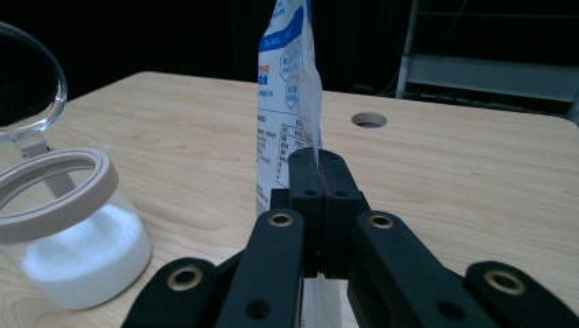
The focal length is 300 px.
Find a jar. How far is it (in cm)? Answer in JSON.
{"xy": [75, 242], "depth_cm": 18.6}
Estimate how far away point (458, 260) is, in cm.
22.8
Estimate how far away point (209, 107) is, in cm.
49.8
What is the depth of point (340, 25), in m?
1.479
